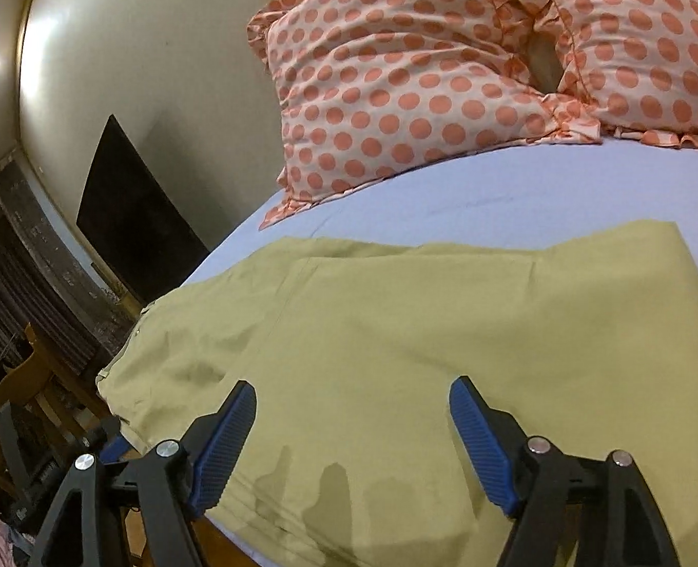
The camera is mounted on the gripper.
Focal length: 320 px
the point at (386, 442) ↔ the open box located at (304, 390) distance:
not in the image
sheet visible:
yes
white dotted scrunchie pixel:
white dotted scrunchie not visible
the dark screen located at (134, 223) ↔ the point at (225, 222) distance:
33.1 cm
